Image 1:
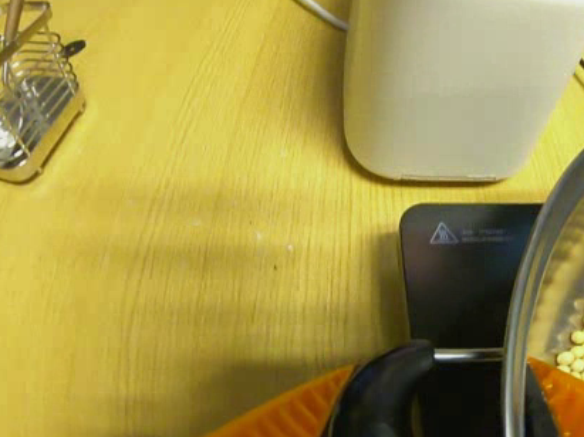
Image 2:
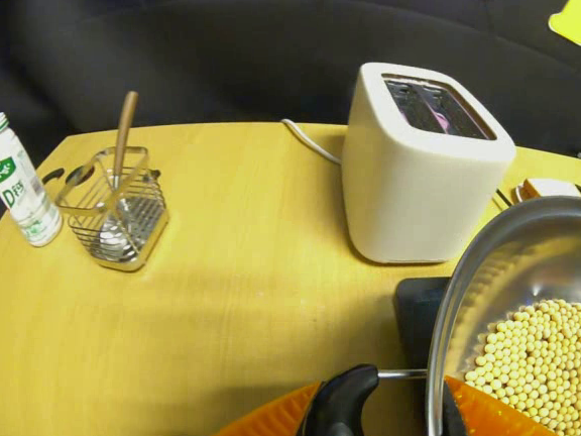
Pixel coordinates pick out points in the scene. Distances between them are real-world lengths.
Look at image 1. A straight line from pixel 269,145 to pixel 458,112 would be 0.14m long.
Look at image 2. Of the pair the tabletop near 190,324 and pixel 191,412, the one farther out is the tabletop near 190,324.
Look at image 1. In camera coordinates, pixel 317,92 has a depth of 0.35m.
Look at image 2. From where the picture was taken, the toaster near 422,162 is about 0.23m away.
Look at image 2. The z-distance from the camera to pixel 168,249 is 0.35m.
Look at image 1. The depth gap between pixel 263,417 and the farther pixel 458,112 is 0.12m.
